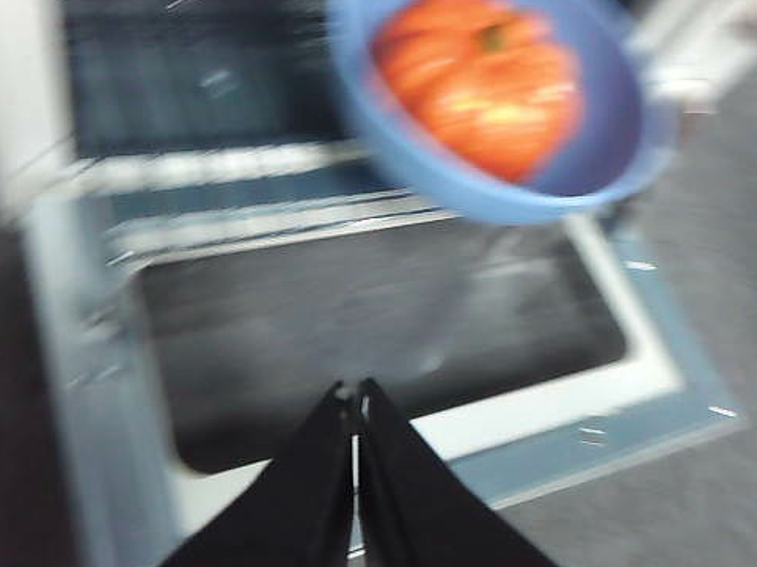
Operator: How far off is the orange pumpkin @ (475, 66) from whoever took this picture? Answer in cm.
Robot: Estimated at 26.8 centimetres.
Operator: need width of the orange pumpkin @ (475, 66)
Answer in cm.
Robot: It's about 8.2 centimetres across.
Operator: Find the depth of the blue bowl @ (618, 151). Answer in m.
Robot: I'd say 0.287 metres.
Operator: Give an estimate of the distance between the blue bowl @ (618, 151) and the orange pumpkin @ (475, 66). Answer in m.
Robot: approx 0.070 metres
